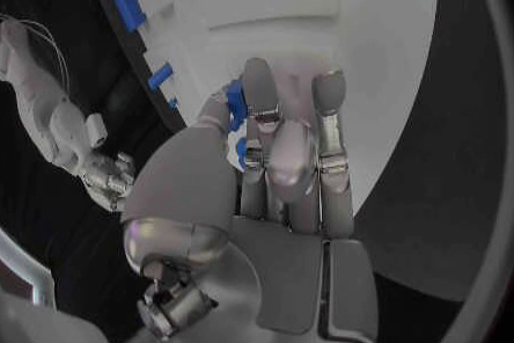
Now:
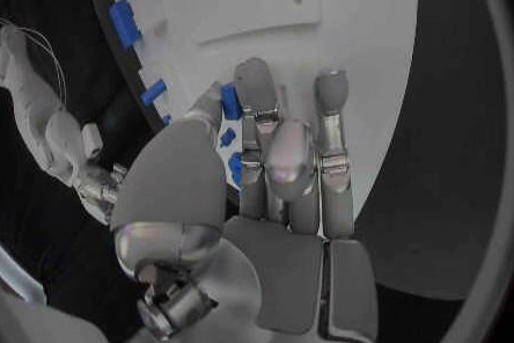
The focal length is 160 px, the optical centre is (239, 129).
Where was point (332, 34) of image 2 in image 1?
[350, 29]
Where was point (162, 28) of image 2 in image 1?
[169, 11]
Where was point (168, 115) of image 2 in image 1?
[175, 98]
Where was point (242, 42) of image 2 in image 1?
[255, 29]
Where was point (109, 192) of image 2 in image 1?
[114, 182]
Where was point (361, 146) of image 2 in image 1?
[371, 141]
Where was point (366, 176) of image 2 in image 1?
[373, 170]
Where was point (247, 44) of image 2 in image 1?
[260, 32]
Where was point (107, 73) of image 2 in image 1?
[110, 56]
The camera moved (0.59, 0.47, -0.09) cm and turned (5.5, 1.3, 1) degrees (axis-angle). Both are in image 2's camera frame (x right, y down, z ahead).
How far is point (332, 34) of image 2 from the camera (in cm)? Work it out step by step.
Same point in image 1: (350, 29)
Lens distortion: too large to triangulate
Depth ≈ 7.6 cm
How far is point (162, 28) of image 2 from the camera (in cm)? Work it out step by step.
Same point in image 1: (169, 11)
Lens distortion: too large to triangulate
Depth ≈ 16.7 cm
